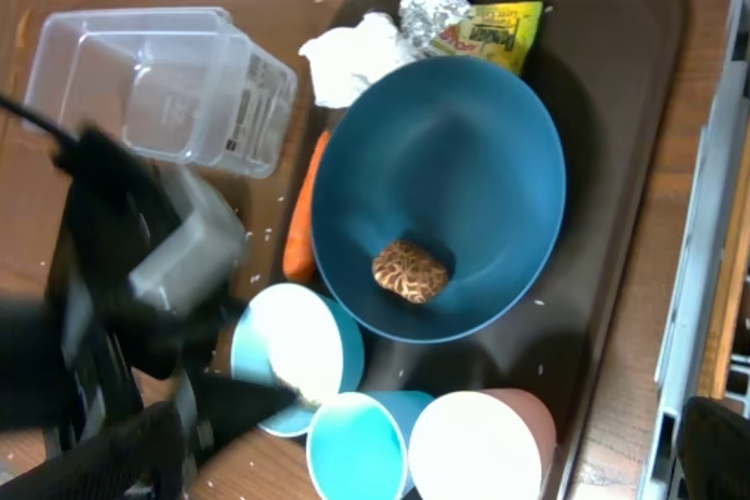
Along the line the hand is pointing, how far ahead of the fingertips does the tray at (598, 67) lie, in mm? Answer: 291 mm
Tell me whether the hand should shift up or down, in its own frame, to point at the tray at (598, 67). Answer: up
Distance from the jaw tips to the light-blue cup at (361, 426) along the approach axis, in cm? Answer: 18.6 cm
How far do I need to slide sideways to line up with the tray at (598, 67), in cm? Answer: 11.3 cm to the right
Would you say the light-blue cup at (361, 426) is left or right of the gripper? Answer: left
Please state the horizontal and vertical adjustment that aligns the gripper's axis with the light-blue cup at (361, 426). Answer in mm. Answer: 52 mm to the left; 172 mm down
